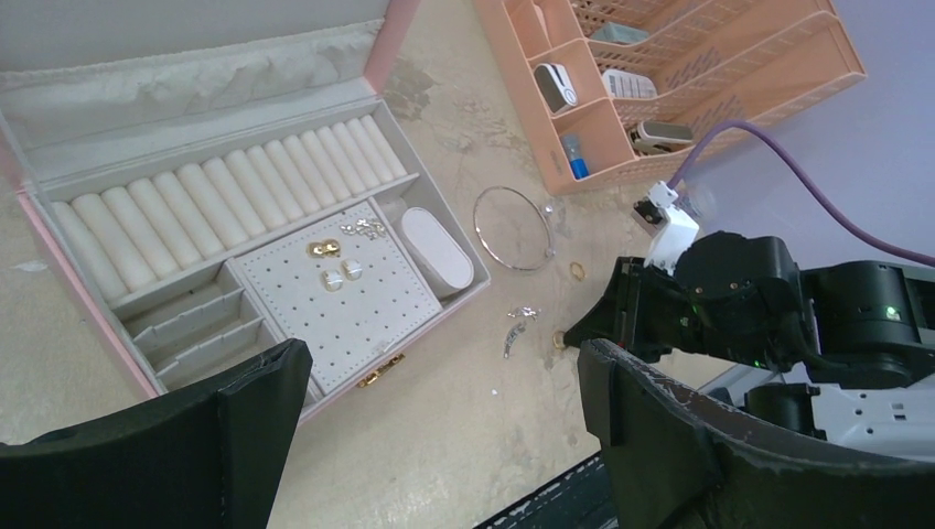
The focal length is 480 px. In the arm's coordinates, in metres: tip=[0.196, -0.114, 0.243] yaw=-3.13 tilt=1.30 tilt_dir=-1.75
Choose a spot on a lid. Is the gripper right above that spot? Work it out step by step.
Lid: at (115, 65)
Spot straight below the gripper: (266, 417)
Gap right in the image ≈ -0.121 m
Gap up in the image ≈ 0.138 m
Image right, in the arm's axes = (cos(yaw), sin(yaw)) = (cos(-3.13), sin(-3.13)) = (-1.000, -0.012)
Image up, in the arm's axes = (-sin(yaw), cos(yaw)) = (0.012, -1.000)
Move = gap right × image right + gap up × image up = -0.121 × (-1.000, -0.012) + 0.138 × (0.012, -1.000) = (0.123, -0.137) m
Target = tip + move = (0.196, -0.114) + (0.123, -0.137) = (0.319, -0.251) m
Length of the move = √(0.123² + (-0.137)²) = 0.184 m
Lined up (within 0.02 m)? 0.184 ≥ 0.02, so no
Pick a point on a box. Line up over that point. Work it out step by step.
Box: at (153, 90)
Spot straight below the gripper: (266, 417)
Gap right in the image ≈ -0.105 m
Gap up in the image ≈ 0.142 m
Image right, in the arm's axes = (cos(yaw), sin(yaw)) = (cos(-3.13), sin(-3.13)) = (-1.000, -0.012)
Image up, in the arm's axes = (-sin(yaw), cos(yaw)) = (0.012, -1.000)
Move = gap right × image right + gap up × image up = -0.105 × (-1.000, -0.012) + 0.142 × (0.012, -1.000) = (0.107, -0.141) m
Target = tip + move = (0.196, -0.114) + (0.107, -0.141) = (0.303, -0.255) m
Length of the move = √(0.107² + (-0.141)²) = 0.177 m
Already lined up (within 0.02 m)? 0.177 ≥ 0.02, so no
